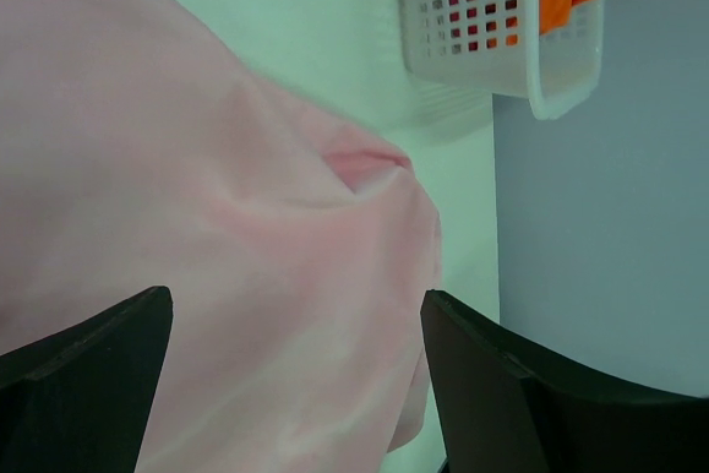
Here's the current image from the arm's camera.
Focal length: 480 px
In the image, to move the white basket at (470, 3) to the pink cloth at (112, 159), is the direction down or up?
Down.
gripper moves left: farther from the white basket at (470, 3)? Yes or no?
Yes.
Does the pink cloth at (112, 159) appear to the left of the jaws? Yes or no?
Yes.
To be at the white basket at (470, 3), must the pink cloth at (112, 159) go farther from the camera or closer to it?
Farther.
